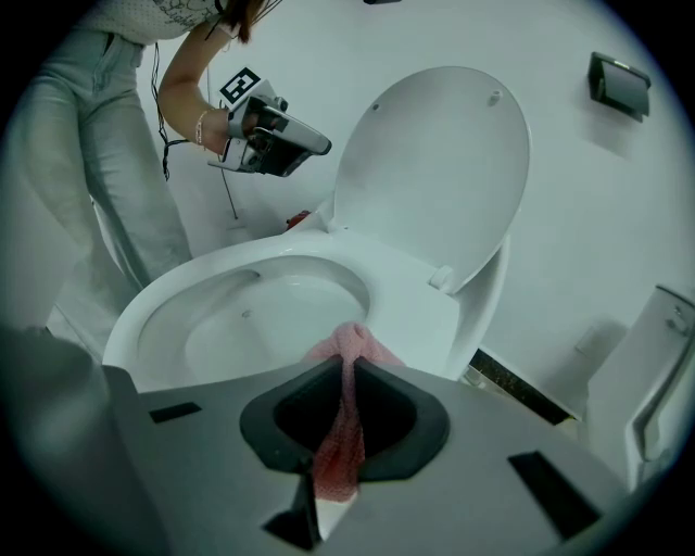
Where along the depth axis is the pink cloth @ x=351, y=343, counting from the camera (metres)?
In camera coordinates, the pink cloth @ x=351, y=343 has a depth of 0.109 metres.
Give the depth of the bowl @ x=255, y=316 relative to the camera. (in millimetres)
The bowl @ x=255, y=316 appears at a camera distance of 301 millimetres.
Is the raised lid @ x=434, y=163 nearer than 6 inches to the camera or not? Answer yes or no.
no
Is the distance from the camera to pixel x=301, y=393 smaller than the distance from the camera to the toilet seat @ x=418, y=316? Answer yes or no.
yes
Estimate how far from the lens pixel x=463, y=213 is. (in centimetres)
Looking through the camera, pixel x=463, y=213 is about 20.2 centimetres away.
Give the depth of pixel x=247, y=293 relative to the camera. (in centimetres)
The camera is separated from pixel x=247, y=293 by 31.2 centimetres.
